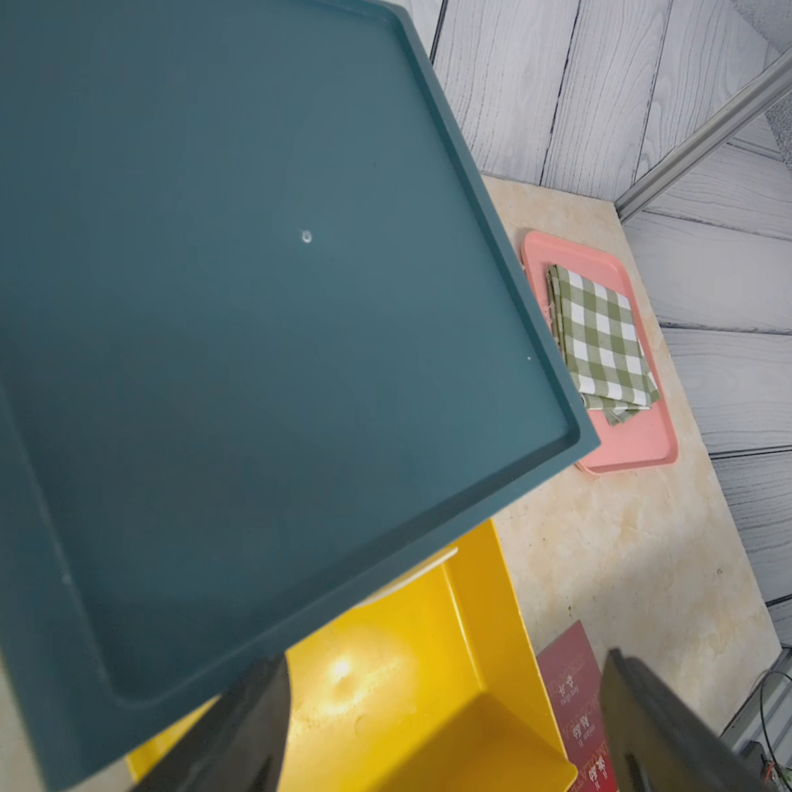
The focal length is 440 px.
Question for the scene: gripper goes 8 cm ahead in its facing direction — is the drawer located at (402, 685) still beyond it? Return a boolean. True
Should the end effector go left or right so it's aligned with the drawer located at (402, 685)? left
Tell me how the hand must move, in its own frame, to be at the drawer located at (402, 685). 1.9 cm to the left, then 18.8 cm down, then 12.0 cm forward
